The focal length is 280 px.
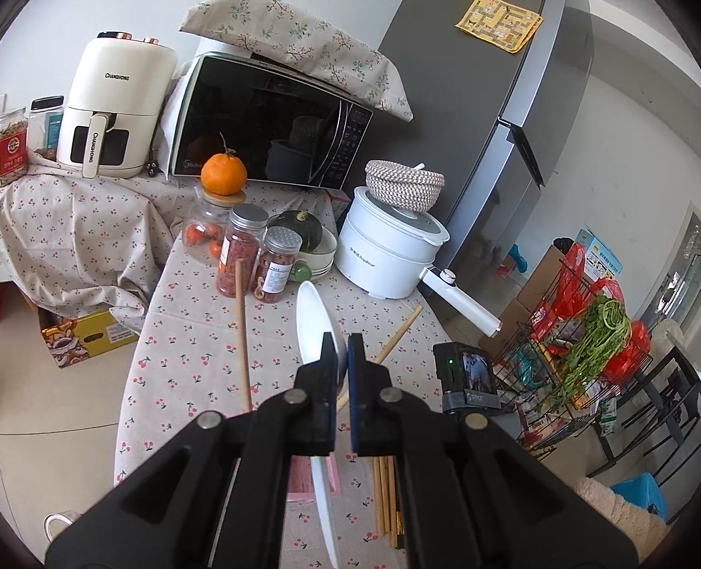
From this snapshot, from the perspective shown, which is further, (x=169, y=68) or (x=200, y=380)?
(x=169, y=68)

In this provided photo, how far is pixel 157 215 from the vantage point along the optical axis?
449 millimetres

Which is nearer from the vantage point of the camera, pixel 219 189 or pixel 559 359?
pixel 219 189

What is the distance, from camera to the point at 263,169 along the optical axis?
548 mm

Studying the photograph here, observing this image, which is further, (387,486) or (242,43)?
(242,43)

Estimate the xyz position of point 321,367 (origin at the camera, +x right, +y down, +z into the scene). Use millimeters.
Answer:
(-10, 30, 95)

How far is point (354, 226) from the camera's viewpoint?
21.97 inches

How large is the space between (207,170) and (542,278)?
4.035ft

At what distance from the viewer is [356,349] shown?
0.109m

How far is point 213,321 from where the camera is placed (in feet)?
1.205

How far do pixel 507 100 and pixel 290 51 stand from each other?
0.544 meters

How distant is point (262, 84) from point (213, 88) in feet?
0.321

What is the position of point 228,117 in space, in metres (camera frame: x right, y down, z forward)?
(-0.228, -0.312, 0.413)

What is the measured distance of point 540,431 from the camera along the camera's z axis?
432mm

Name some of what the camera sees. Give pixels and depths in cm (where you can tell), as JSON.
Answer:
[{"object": "white spoon", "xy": [319, 331]}, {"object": "tabletop", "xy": [192, 331], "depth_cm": 33.6}]

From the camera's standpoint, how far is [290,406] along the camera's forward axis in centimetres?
7.5

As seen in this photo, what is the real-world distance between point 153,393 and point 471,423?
1.071ft

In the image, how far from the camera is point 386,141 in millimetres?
796
